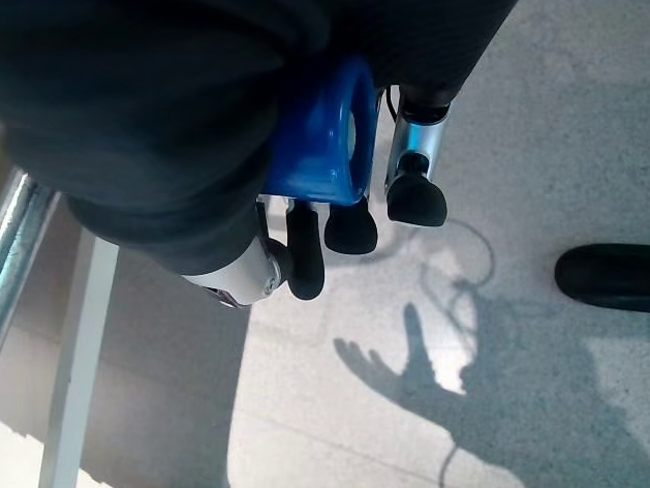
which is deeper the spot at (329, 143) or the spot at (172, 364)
The spot at (172, 364)
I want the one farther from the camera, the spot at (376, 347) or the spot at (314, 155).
The spot at (376, 347)
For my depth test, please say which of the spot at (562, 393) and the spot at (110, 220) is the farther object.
The spot at (562, 393)
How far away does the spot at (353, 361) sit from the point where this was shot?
Around 471 mm
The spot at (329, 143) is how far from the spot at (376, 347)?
Around 430 mm
